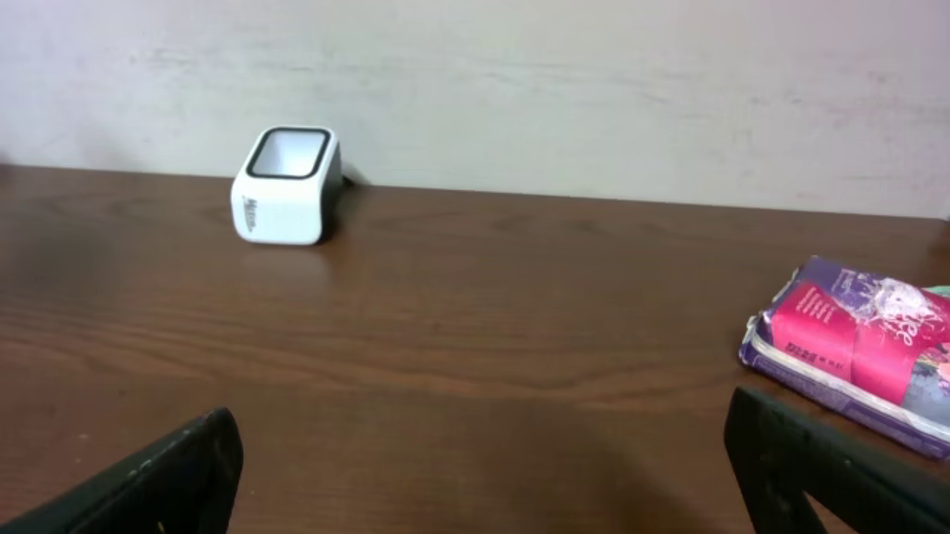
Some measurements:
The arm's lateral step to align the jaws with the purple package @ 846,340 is 0.24 metres to the right.
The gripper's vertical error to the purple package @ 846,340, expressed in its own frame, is 0.10 metres down.
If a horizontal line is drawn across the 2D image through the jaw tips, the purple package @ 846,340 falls above it.
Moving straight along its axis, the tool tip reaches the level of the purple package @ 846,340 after 0.19 metres.
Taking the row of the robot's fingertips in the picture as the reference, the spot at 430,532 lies below it.
